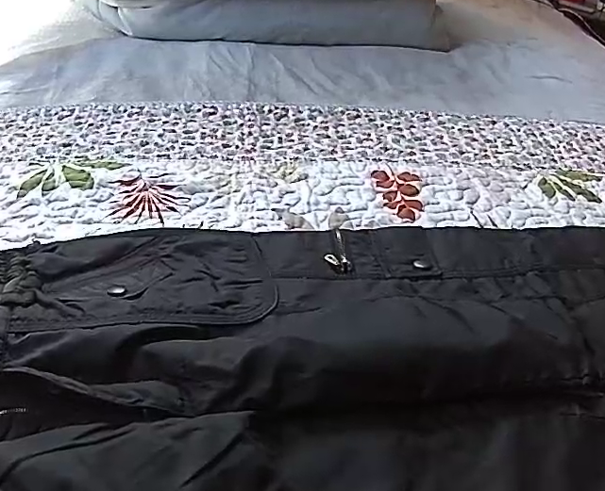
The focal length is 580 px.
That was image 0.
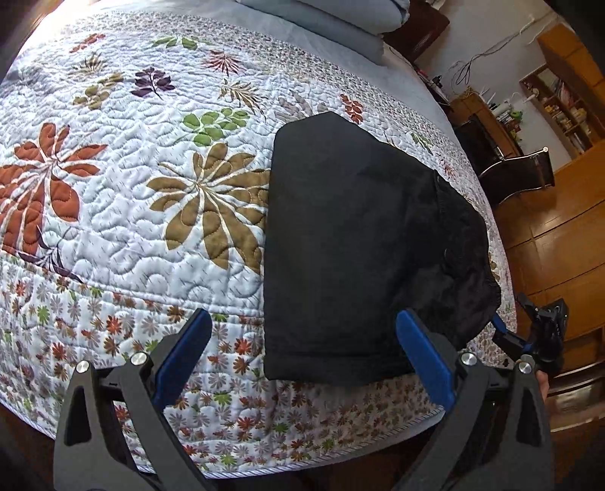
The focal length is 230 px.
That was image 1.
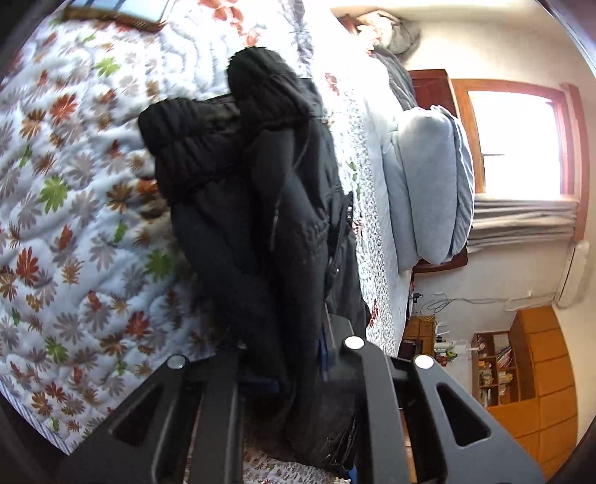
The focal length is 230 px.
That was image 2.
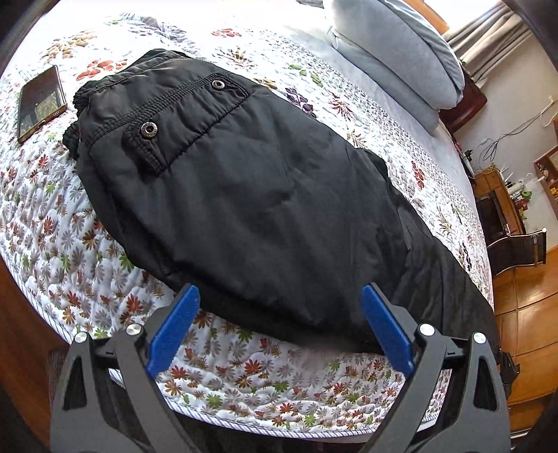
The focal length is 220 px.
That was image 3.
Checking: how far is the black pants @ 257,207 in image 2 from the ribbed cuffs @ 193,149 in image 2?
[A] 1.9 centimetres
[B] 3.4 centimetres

[B] 3.4 centimetres

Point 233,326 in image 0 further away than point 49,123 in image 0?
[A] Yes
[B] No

[B] No

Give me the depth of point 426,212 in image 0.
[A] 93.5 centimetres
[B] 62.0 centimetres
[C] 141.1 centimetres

[B] 62.0 centimetres

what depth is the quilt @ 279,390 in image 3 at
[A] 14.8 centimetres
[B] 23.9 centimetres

[A] 14.8 centimetres

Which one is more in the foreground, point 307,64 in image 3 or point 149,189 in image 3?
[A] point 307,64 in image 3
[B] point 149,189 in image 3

[B] point 149,189 in image 3

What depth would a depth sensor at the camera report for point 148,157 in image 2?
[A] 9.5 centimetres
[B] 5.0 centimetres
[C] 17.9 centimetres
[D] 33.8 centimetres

[A] 9.5 centimetres

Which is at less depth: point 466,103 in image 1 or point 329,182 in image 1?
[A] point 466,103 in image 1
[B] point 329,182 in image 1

[B] point 329,182 in image 1

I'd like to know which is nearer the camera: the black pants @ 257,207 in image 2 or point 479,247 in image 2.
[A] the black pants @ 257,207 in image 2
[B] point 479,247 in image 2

[A] the black pants @ 257,207 in image 2

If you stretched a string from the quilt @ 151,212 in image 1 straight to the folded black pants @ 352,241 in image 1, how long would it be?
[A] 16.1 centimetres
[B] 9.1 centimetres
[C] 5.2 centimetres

[A] 16.1 centimetres

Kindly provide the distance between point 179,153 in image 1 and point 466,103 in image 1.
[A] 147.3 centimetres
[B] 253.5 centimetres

[B] 253.5 centimetres

